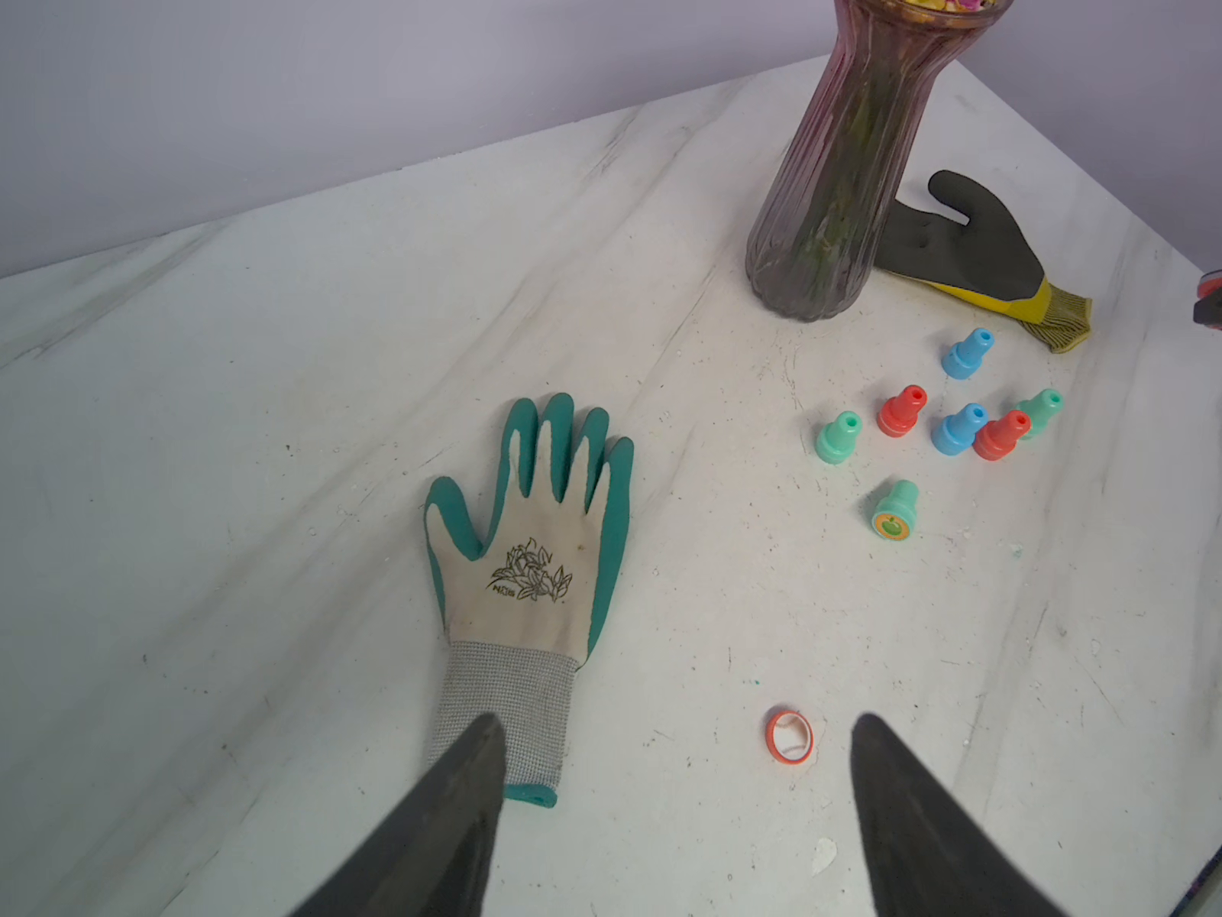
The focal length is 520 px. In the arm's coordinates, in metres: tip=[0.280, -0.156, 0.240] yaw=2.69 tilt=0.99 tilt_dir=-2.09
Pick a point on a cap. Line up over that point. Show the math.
Cap: pixel (790, 735)
Going straight down, the gripper lands at: (646, 757)
Error right in the image ≈ 0.082 m
Error up in the image ≈ 0.010 m
Image right, in the arm's axes = (cos(yaw), sin(yaw)) = (cos(2.69), sin(2.69)) = (-0.900, 0.436)
Image up, in the arm's axes = (-sin(yaw), cos(yaw)) = (-0.436, -0.900)
Move = error right · image right + error up · image up = 0.082 · (-0.900, 0.436) + 0.010 · (-0.436, -0.900) = (-0.078, 0.027) m
Target = tip + move = (0.280, -0.156) + (-0.078, 0.027) = (0.202, -0.129) m
Distance to move = √((-0.078)² + 0.027²) = 0.083 m
Lined up already (within 0.02 m)? 0.083 ≥ 0.02, so no
